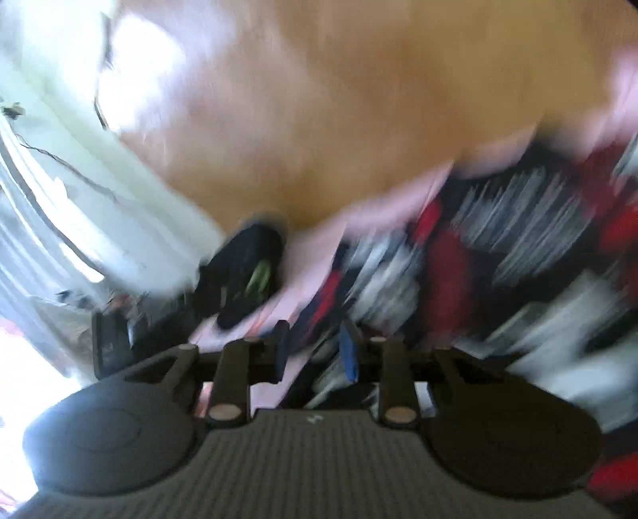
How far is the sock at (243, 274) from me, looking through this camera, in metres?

0.394 metres

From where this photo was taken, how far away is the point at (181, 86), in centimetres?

33.2 centimetres

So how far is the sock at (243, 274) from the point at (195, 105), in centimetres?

25.3 centimetres

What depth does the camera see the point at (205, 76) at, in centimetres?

30.9 centimetres

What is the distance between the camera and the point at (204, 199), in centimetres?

48.6 centimetres

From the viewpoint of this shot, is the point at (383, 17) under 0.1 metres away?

no

